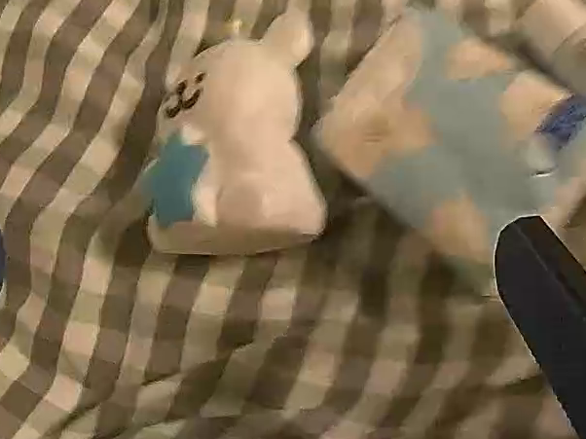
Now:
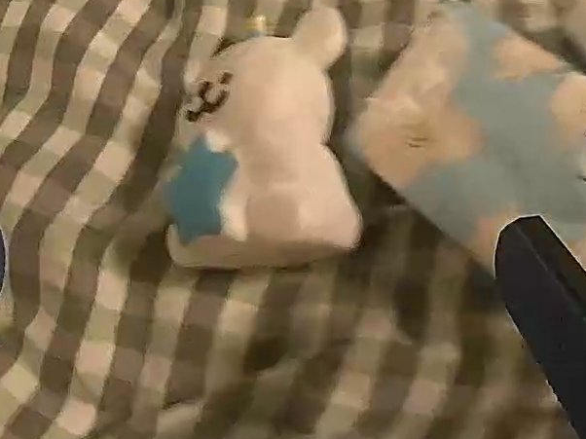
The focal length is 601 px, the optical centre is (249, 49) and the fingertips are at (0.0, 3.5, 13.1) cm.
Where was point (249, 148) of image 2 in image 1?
[220, 143]
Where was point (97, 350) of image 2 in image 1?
[83, 331]
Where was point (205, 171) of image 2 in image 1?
[181, 164]
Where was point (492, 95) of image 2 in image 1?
[446, 95]
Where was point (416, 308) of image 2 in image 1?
[378, 292]
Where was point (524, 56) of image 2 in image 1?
[478, 59]
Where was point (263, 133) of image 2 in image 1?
[233, 129]
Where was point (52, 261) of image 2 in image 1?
[41, 249]
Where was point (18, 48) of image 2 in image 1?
[12, 51]
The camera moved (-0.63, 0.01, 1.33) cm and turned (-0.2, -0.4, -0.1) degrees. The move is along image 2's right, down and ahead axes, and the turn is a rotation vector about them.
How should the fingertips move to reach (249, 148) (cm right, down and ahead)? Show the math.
Match in image 1: (220, 143)
Lens distortion: small
Corrected for the turn = (220, 143) rotated by (0.2, 0.4, 0.1) degrees = (224, 141)
Parallax in x = 224 − 249 = -25 px
Pixels from centre = 224 − 249 = -25 px
Depth = (focal length × move right − pixels from centre × move ahead) ÷ parallax = (601 × (-0.63) − (-25) × 1.33) ÷ (-25) = (-378.63 − (-33.25)) ÷ (-25) = -345.38 ÷ (-25) = 13.8 cm
Right of the camera = (x − centre x) × depth ÷ focal length = (249 − 249) × 13.8 ÷ 601 = 0.0 cm
Down from the camera = (y − centre y) × depth ÷ focal length = (148 − 49) × 13.8 ÷ 601 = 2.3 cm
From the fingertips = (right, down, depth) − fingertips = (0.0, 2.3, 13.8) − (0.0, 3.5, 13.1) = (0.0, -1.2, 0.7) cm
Between the fingers? maybe
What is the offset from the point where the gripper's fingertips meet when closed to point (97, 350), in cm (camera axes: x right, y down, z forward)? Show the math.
Match in image 1: (83, 331)
Lens distortion: too large to triangulate
Depth ≈ 14.4 cm
Right of the camera ≈ -4.1 cm
Down from the camera ≈ 8.1 cm
From the fingertips = (right, down, depth) − fingertips = (-4.1, 8.1, 14.4) − (0.0, 3.5, 13.1) = (-4.1, 4.6, 1.3) cm
Between the fingers? no
